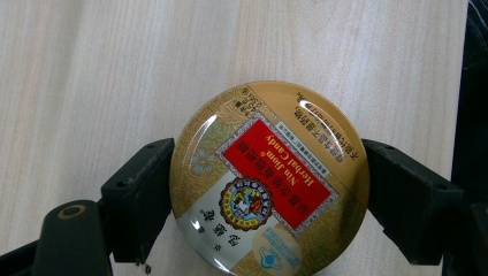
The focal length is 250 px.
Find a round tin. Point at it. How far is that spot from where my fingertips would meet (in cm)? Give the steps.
Where the fingertips would meet: at (265, 154), depth ≈ 11.4 cm
Round tin: at (269, 175), depth ≈ 7.6 cm
Ahead = object depth − fingertip depth = 7.6 − 11.4 = -3.8 cm
Right of the fingertips ≈ -0.2 cm
Down from the fingertips ≈ 0.4 cm
Straight-line distance = √(ahead² + right² + down²) = √((-3.8)² + (-0.2)² + 0.4²) = 3.8 cm
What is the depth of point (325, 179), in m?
0.076
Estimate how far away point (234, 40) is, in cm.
11.3
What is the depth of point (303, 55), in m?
0.114
